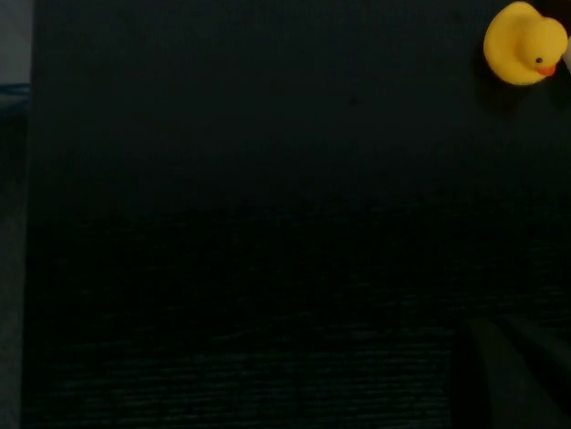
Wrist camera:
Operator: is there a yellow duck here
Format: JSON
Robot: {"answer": true}
